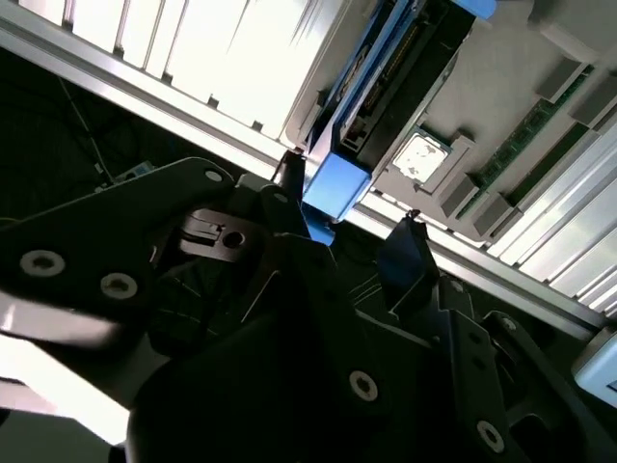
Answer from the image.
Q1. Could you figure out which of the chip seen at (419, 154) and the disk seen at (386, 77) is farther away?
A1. chip

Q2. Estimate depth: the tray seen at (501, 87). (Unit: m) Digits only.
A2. 0.279

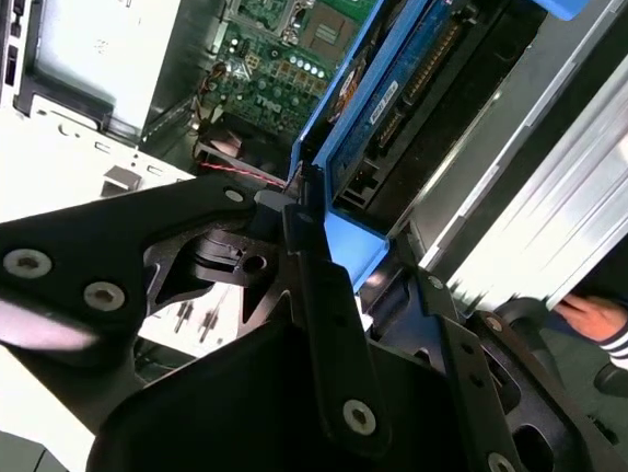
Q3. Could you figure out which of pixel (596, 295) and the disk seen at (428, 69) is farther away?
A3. pixel (596, 295)

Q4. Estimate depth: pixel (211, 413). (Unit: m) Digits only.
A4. 0.063

